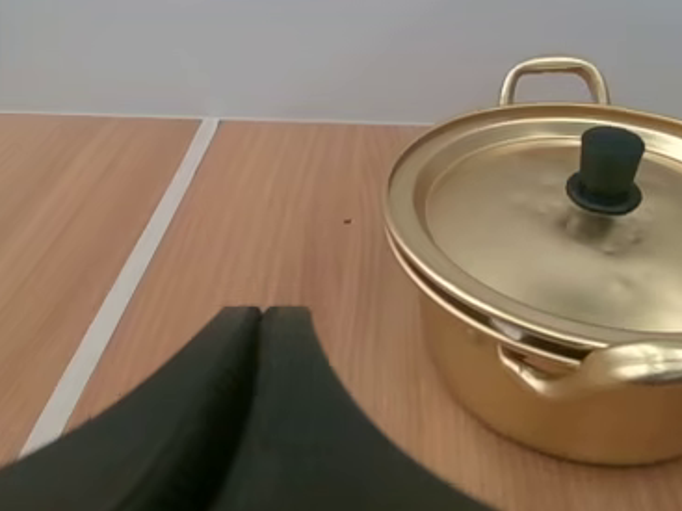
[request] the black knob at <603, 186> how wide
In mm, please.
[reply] Looks like 20 millimetres.
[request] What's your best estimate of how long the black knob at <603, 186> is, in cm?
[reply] I make the black knob at <603, 186> about 3.3 centimetres.
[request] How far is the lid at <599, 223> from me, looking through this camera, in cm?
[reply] Close to 26.6 centimetres.
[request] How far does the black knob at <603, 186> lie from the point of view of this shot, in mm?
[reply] Roughly 269 millimetres.
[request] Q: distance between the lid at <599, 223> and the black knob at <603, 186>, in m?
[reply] The distance is about 0.014 metres.
